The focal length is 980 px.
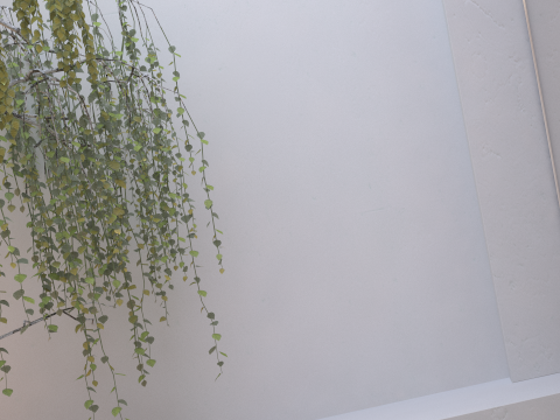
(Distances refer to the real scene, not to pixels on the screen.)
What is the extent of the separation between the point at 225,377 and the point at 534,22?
1722 mm

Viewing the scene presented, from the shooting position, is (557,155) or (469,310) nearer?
(557,155)

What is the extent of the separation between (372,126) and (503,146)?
1.74 ft

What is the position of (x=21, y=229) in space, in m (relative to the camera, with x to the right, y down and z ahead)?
(-0.86, 0.08, 4.07)

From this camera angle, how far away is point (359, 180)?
3.90 meters

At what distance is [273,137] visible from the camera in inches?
156

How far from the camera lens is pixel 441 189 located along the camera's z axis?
3.85 m

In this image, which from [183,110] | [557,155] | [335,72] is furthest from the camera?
[335,72]

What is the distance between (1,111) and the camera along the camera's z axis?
295 cm

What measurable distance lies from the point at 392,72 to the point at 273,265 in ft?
2.79

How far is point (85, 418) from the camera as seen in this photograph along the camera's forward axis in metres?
4.00

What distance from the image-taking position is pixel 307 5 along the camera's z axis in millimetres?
3967

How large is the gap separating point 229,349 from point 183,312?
0.70 ft

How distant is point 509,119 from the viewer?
3635 mm

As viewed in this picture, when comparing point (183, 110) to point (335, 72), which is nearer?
point (183, 110)

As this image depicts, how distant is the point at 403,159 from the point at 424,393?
908 mm

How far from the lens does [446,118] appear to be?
386 centimetres

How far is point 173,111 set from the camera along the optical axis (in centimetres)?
402

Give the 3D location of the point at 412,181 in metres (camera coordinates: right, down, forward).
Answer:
(0.48, -0.11, 3.86)

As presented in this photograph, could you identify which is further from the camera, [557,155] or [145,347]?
[145,347]

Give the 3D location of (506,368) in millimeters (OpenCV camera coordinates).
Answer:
(841, 612, 3767)

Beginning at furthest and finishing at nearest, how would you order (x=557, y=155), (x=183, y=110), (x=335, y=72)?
(x=335, y=72)
(x=183, y=110)
(x=557, y=155)

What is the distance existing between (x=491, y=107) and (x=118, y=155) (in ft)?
4.34
